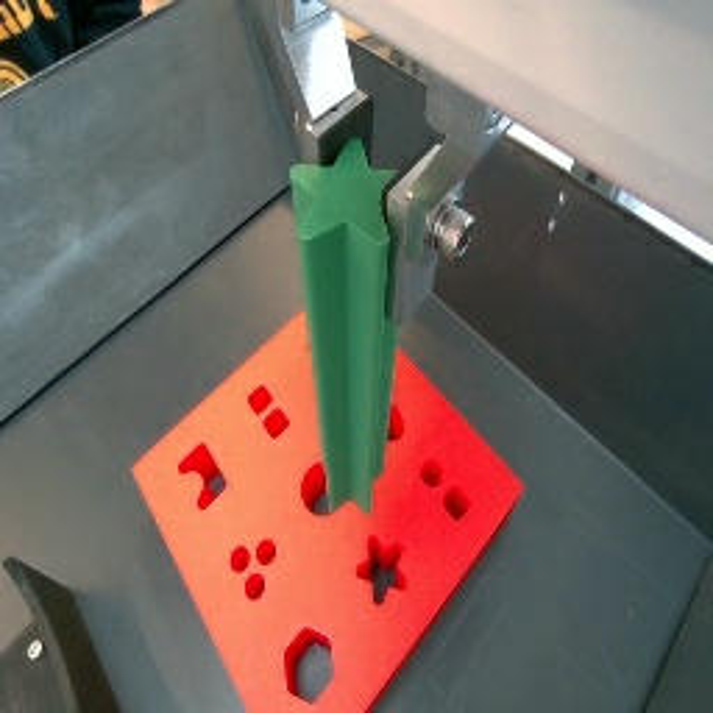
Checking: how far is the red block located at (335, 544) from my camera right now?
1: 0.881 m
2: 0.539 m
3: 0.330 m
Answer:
3: 0.330 m
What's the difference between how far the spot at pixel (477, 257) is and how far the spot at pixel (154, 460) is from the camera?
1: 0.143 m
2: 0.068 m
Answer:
2: 0.068 m
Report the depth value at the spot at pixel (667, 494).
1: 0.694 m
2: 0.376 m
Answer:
2: 0.376 m
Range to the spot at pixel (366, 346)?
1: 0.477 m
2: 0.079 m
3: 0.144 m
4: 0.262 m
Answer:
3: 0.144 m
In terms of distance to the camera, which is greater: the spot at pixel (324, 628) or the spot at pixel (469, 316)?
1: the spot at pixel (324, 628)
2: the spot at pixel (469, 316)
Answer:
2: the spot at pixel (469, 316)
